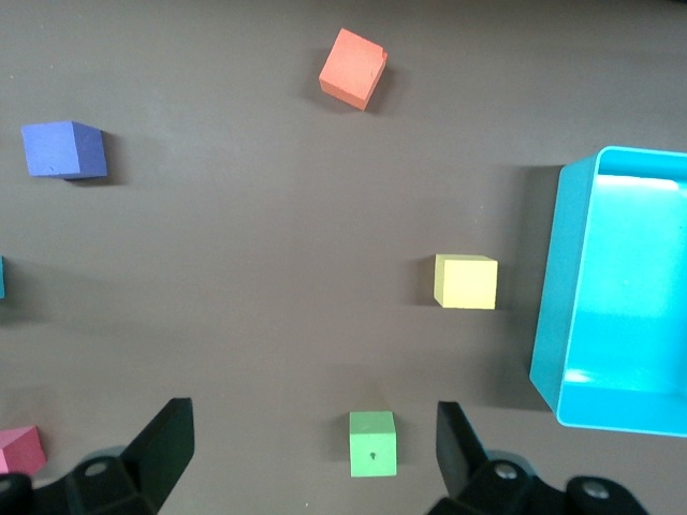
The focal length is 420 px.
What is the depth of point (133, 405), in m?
0.592
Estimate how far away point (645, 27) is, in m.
0.514
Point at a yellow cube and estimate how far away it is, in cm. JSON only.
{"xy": [464, 278], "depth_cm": 49.6}
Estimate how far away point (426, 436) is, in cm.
59.0
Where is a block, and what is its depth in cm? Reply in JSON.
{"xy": [356, 61], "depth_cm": 47.1}
